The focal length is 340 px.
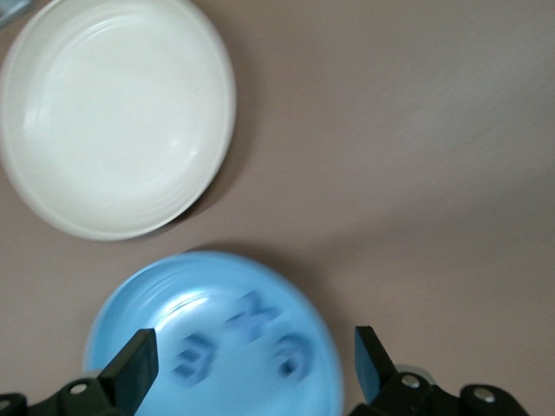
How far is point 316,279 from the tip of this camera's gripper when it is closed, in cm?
10.8

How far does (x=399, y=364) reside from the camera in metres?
0.25

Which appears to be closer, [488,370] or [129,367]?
[129,367]

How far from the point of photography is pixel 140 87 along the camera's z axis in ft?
0.96

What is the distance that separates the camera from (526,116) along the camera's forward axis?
0.23 metres

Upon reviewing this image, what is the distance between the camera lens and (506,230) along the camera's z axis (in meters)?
0.24

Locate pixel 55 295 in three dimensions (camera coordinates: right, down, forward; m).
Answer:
(-0.209, 0.081, 0.310)

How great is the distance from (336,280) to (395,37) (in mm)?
189

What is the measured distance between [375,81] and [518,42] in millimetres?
100

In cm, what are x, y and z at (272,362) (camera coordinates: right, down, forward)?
(-0.5, 12.1, 26.5)

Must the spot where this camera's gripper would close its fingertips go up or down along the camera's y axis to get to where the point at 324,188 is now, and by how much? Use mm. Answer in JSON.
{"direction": "up", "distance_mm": 76}

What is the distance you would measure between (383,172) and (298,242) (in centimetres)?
8.4

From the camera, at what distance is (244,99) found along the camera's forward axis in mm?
269

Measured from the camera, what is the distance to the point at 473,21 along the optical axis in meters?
0.24

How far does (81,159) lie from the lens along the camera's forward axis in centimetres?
30.3

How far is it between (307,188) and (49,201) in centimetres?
22.7

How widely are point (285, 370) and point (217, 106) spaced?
0.22 meters

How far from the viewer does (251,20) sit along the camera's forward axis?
0.27 metres

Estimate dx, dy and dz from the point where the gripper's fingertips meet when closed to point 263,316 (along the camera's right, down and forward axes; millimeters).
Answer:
(-2, 25, 101)

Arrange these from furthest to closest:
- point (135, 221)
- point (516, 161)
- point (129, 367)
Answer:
point (135, 221) → point (516, 161) → point (129, 367)

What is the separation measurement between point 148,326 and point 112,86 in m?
0.21

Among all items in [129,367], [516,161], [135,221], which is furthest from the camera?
[135,221]

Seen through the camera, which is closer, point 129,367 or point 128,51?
point 129,367

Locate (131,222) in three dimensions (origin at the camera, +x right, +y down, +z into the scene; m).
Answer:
(-0.124, 0.011, 0.281)

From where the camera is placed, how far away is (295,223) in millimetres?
265

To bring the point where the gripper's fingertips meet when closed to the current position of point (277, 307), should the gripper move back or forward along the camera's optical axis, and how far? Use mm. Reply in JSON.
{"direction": "forward", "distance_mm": 99}

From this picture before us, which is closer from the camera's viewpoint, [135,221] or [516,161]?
[516,161]
